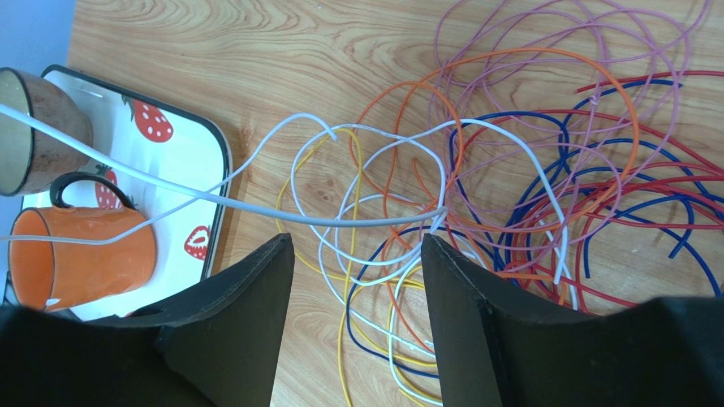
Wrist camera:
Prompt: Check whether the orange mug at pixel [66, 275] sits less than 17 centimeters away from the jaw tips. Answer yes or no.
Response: no

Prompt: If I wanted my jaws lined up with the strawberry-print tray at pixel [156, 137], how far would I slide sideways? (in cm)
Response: left: 19.4 centimeters

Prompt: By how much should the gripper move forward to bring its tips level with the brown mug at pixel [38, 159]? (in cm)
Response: 16.8 centimeters

